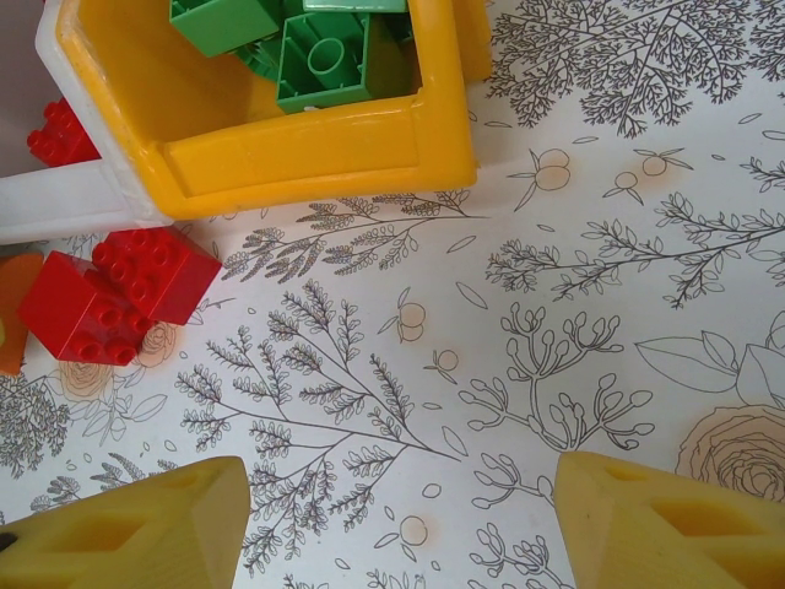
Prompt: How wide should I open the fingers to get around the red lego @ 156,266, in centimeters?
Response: About 3.2cm, judging by the image.

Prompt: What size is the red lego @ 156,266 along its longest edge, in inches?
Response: About 2.0in.

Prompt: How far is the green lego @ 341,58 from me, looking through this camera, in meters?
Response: Around 0.147m.

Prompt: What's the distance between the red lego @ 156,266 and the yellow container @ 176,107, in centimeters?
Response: 6.1cm or so.

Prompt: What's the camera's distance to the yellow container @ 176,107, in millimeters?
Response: It's roughly 174mm from the lens.

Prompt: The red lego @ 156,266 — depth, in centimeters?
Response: It's about 18.8cm away.

